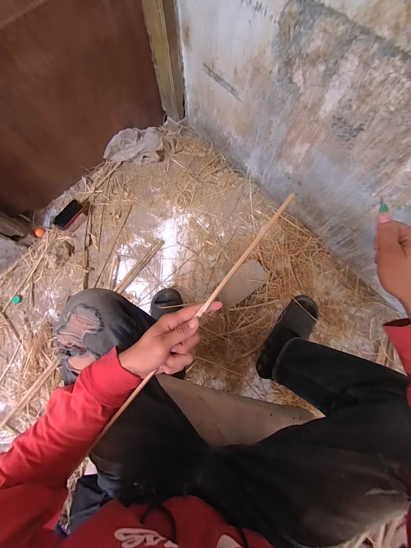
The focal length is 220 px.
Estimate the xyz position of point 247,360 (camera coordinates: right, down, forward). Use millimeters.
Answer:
(154, 320, 818)

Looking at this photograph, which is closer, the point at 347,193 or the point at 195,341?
the point at 195,341

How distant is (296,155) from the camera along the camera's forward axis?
0.726 meters

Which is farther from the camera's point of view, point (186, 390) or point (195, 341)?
point (186, 390)

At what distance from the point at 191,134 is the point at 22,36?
0.633 m

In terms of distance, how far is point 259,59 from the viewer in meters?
0.608

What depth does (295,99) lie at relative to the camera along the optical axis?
1.996 ft

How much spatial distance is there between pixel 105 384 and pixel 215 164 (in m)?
0.982

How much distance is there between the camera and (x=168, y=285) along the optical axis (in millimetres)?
890

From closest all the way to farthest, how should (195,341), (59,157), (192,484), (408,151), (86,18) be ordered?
(195,341)
(192,484)
(408,151)
(86,18)
(59,157)

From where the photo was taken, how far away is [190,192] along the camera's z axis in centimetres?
96.6

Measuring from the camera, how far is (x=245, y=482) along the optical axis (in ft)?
1.362

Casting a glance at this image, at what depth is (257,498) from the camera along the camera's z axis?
15.63 inches

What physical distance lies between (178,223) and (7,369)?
0.850 m

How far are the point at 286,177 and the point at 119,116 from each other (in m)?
0.730

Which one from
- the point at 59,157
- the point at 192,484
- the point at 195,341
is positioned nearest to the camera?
the point at 195,341

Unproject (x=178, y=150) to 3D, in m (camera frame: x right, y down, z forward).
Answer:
(-0.127, -0.572, 1.030)

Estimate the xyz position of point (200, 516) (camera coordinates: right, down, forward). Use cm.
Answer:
(-0.8, 38.7, 35.4)

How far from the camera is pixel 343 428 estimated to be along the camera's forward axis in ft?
1.176

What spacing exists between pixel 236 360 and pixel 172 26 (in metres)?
1.142

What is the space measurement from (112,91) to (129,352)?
98.7 cm

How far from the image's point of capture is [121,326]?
0.389 m

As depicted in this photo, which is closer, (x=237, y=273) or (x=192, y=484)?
(x=192, y=484)
